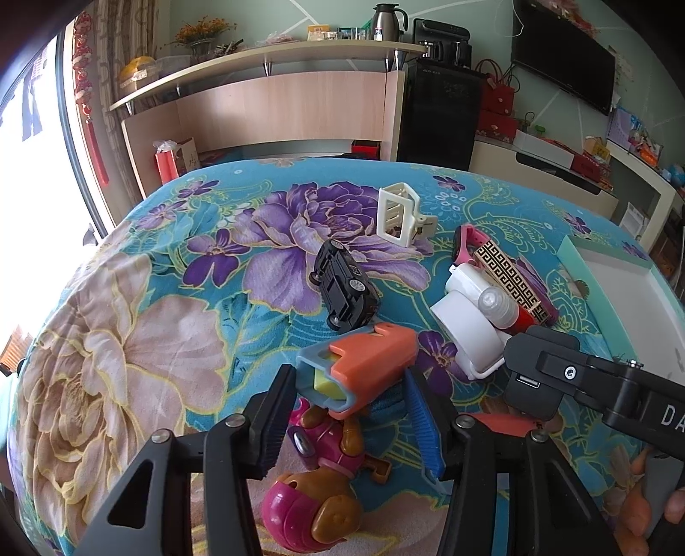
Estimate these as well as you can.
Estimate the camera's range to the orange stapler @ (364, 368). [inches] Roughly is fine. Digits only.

4

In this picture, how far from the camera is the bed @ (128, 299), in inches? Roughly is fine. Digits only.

7

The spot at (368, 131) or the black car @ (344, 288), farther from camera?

spot at (368, 131)

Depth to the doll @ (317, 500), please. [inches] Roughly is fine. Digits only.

3

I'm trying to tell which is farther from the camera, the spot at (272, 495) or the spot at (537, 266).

spot at (537, 266)

